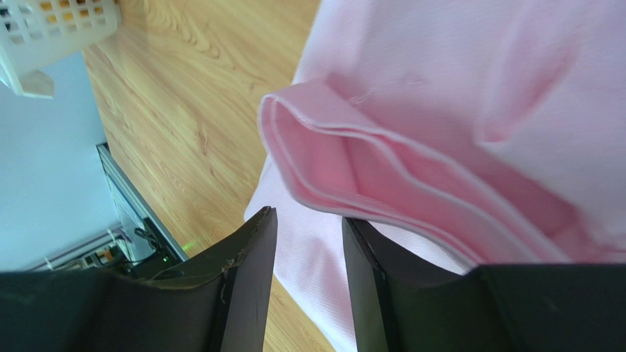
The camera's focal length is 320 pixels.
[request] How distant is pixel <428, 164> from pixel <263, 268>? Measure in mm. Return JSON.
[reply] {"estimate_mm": 78}
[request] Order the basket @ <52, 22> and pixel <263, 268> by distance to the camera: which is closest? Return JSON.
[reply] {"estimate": "pixel <263, 268>"}
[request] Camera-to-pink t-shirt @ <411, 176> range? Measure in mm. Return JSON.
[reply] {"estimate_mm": 132}
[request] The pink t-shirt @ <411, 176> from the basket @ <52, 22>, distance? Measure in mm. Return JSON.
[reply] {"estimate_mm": 314}
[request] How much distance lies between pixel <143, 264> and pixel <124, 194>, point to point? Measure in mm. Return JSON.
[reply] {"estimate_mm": 190}
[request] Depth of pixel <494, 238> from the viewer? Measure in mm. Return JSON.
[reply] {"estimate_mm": 119}
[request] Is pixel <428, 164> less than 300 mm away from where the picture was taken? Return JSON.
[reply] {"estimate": true}
